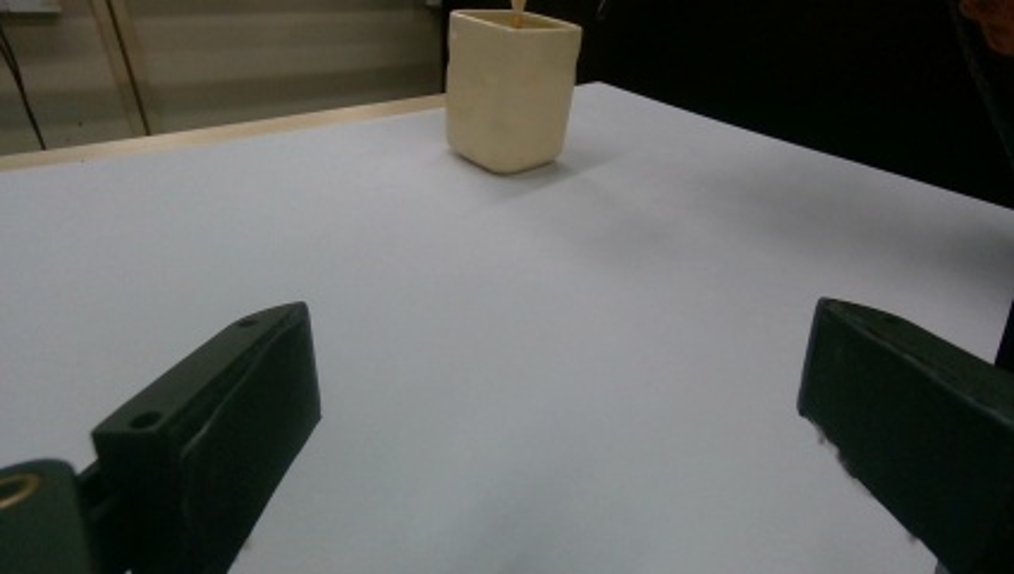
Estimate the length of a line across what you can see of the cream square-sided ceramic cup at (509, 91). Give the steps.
Real size ≈ 9.6 cm
Edges: (448, 89), (570, 94)
Apparent size = √((570 − 448)² + (94 − 89)²) = 122 px
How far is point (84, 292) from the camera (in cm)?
24.8
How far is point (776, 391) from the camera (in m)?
0.244
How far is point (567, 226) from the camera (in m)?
0.360
